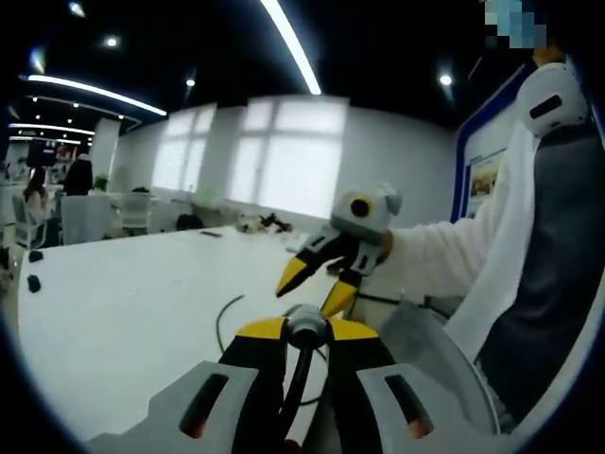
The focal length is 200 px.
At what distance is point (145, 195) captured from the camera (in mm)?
2330

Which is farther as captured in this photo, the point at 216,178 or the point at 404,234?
the point at 216,178

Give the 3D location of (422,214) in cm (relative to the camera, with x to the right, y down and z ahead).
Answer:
(151.0, -18.2, 227.0)

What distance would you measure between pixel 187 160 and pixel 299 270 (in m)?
3.748

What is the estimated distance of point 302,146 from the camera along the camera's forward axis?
258.2 cm

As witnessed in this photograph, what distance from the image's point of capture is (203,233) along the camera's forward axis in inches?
54.32

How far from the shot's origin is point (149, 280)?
21.07 inches

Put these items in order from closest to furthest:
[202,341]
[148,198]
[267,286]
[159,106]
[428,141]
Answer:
[202,341] → [267,286] → [428,141] → [148,198] → [159,106]

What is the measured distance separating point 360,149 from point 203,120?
9.082ft

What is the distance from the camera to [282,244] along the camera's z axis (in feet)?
5.086

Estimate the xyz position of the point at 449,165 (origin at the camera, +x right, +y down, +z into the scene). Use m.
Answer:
(1.951, -0.855, 2.092)

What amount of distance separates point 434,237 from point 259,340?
1.061 ft

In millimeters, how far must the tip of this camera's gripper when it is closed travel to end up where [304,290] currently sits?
716

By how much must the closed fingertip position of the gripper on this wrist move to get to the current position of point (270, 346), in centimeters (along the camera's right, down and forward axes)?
(-1.8, -0.9, -4.3)

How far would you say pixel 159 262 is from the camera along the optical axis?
69.5cm

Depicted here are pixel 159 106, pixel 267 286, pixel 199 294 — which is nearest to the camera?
pixel 199 294

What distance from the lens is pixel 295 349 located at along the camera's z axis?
1.418 ft

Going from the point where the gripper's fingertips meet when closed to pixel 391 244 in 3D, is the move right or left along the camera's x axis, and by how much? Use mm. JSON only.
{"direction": "right", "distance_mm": 133}

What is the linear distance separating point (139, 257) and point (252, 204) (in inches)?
86.29

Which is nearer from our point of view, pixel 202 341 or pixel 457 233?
pixel 457 233

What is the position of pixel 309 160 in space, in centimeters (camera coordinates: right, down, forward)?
(6.0, -91.1, 257.8)

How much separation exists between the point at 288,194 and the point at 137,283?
2.320 meters

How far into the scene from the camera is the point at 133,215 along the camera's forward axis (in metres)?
2.053

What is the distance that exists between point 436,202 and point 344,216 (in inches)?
101.68

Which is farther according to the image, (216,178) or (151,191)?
(151,191)

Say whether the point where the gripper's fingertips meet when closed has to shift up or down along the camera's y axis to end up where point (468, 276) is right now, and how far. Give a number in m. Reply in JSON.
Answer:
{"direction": "down", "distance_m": 0.026}

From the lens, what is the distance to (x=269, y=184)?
2732mm
